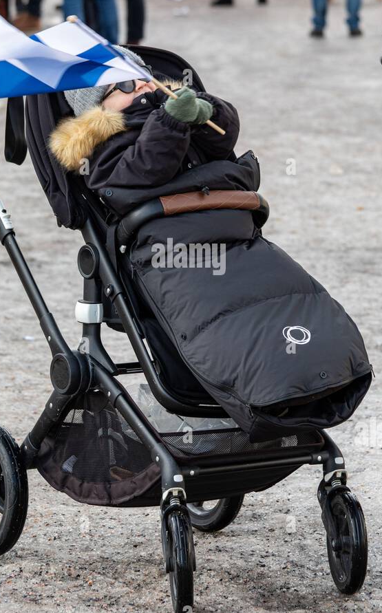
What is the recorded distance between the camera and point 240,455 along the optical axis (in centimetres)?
330

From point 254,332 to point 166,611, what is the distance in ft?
2.56

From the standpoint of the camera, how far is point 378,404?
186 inches

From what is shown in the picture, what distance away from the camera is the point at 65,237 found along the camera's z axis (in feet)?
21.9

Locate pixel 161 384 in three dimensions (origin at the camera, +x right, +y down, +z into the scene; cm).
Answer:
(-7, 19, 324)

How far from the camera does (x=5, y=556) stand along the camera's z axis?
3.67 metres

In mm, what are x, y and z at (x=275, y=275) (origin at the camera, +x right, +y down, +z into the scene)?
(209, -77, 3261)

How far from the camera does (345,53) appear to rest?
11.9 meters

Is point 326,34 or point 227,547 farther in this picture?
point 326,34

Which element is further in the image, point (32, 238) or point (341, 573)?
point (32, 238)

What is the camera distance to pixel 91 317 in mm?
3492

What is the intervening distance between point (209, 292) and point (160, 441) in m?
0.40

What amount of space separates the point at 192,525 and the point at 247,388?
2.94ft

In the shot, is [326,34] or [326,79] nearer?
[326,79]

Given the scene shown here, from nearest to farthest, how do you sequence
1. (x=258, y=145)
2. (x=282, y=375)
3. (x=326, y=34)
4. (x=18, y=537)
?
(x=282, y=375), (x=18, y=537), (x=258, y=145), (x=326, y=34)

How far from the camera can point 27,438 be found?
3571mm

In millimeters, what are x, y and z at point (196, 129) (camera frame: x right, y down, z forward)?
(14, -458, 3412)

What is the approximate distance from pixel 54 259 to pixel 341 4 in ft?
31.8

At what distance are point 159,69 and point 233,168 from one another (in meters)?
0.54

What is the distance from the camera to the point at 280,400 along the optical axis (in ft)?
9.79

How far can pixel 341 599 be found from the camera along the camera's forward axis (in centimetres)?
342

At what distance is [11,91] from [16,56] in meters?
0.11

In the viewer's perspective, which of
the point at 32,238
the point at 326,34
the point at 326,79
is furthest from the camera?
the point at 326,34
